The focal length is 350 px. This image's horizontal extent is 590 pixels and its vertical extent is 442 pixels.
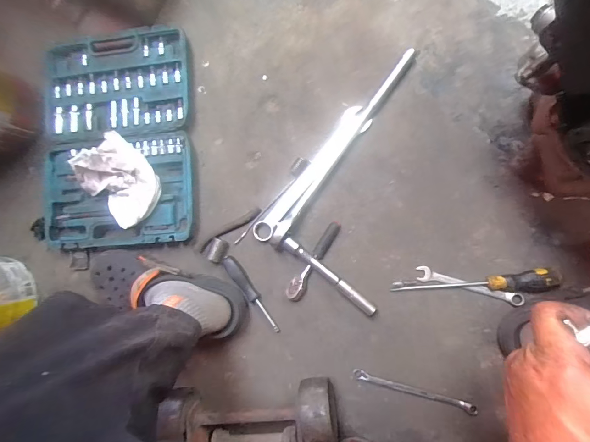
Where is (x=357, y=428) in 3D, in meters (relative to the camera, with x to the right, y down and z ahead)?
(0.103, 0.346, 0.579)

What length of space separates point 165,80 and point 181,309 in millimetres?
427

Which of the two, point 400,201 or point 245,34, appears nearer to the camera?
point 400,201

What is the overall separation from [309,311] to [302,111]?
1.166 feet

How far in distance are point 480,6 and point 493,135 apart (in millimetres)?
224

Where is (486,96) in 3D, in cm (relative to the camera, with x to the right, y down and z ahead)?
(32.7, -21.4, 59.5)

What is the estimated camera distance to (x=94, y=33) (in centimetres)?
68.5

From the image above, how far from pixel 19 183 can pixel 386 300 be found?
31.70 inches

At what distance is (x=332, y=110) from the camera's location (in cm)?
62.3

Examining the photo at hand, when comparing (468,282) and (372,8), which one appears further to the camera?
(372,8)

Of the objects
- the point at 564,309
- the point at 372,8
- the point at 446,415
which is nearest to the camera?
the point at 564,309

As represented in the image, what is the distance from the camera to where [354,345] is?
22.88 inches

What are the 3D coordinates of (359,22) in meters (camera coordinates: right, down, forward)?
(0.117, -0.358, 0.627)

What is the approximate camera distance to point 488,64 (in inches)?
23.57

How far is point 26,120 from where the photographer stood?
2.328ft

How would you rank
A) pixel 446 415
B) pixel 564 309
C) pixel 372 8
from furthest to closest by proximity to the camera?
pixel 372 8
pixel 446 415
pixel 564 309

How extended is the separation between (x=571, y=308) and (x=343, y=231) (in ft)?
1.259

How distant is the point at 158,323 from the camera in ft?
1.443

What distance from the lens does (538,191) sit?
0.561 m

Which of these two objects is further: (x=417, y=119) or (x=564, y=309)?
(x=417, y=119)

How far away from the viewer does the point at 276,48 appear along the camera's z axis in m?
0.650

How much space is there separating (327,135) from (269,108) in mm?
117

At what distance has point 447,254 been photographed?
58.1cm
